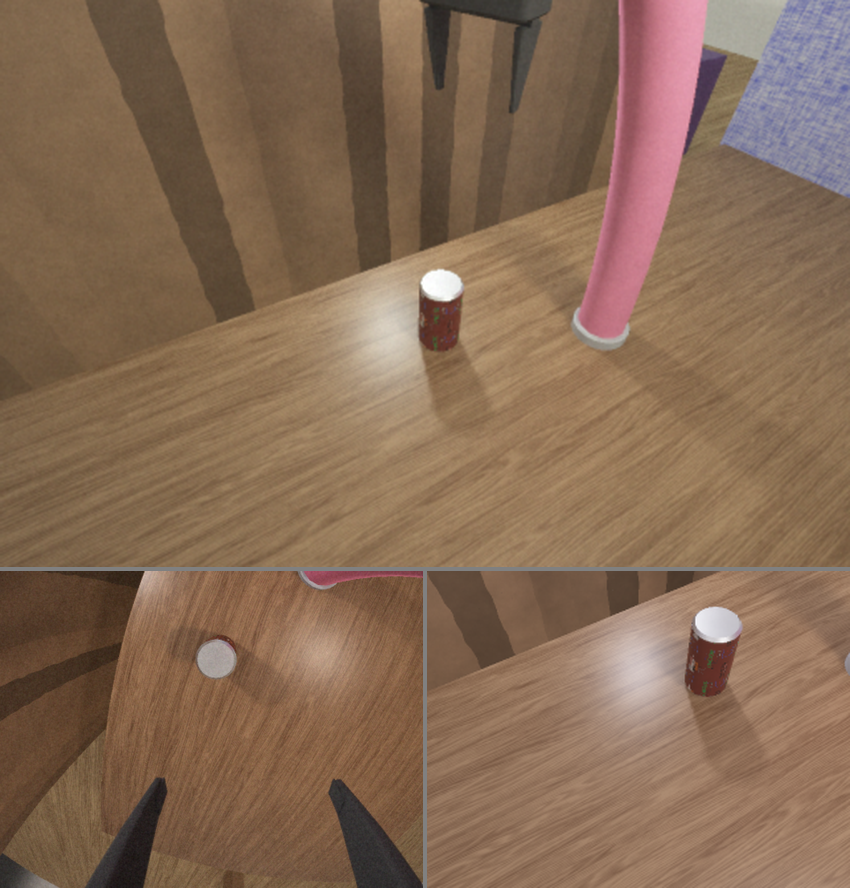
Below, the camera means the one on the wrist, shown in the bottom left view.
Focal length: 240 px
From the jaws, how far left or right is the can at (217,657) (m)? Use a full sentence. The left-right offset of the can at (217,657) with respect to the end effector is 0.035 meters left.
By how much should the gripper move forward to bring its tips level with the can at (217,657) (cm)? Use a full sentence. Along the gripper's pointing direction, the can at (217,657) lies ahead of the fingertips by 28.3 centimeters.
